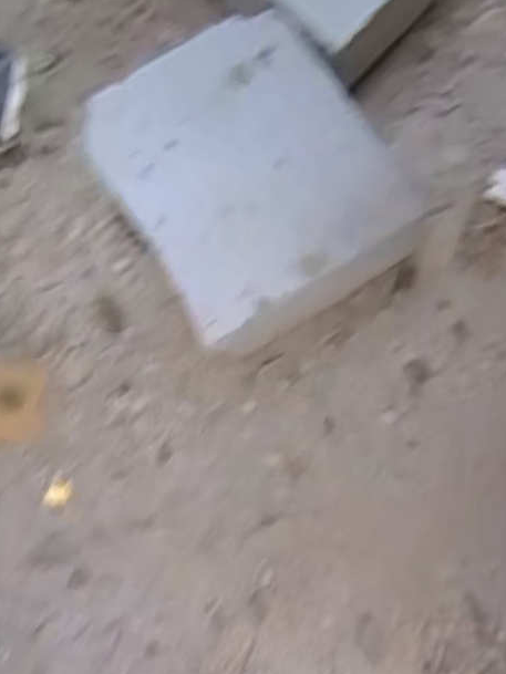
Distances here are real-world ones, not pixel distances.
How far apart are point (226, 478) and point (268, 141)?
23.0 centimetres

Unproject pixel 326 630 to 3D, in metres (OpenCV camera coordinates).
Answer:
(0.050, 0.200, 0.494)

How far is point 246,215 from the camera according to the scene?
0.49 metres

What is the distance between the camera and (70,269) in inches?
22.10

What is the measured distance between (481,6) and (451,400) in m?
0.32

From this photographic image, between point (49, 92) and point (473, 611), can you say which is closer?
point (473, 611)

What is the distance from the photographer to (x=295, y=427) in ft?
1.71

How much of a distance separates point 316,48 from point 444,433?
10.95 inches

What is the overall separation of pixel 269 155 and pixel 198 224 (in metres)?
0.07

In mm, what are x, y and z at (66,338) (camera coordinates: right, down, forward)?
(-135, 1, 543)

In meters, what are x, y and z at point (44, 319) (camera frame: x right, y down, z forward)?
(-0.152, -0.012, 0.550)

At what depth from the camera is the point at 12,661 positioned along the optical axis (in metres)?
0.48

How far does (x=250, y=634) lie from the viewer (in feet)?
1.62

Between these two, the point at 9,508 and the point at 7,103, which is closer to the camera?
the point at 9,508

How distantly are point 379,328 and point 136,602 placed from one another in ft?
0.84

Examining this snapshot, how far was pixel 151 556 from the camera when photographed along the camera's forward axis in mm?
506

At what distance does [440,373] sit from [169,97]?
26.6 centimetres

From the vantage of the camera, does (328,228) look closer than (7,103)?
Yes

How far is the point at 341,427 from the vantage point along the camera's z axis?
0.52m

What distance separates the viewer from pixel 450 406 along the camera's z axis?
523 millimetres

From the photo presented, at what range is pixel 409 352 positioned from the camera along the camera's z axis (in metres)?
0.53
